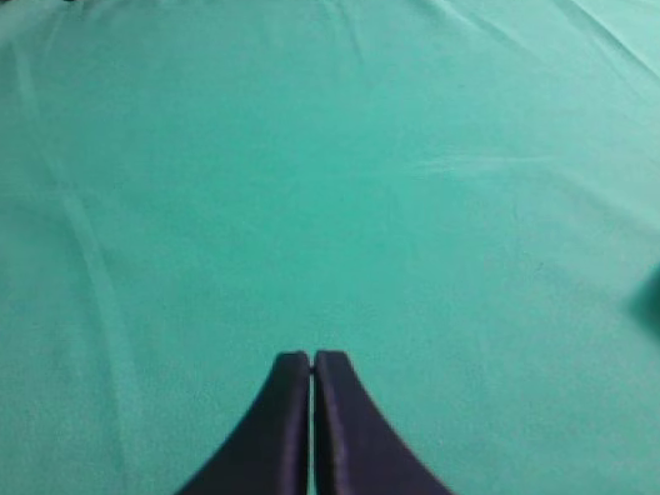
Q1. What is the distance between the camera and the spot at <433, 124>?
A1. Roughly 16.6 inches from the viewpoint.

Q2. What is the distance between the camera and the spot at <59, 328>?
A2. Roughly 11.7 inches from the viewpoint.

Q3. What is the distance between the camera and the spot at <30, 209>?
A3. Roughly 14.2 inches from the viewpoint.

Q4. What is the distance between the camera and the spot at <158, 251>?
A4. Roughly 13.2 inches from the viewpoint.

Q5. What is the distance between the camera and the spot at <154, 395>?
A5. Roughly 10.6 inches from the viewpoint.

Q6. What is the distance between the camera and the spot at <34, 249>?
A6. Roughly 13.3 inches from the viewpoint.

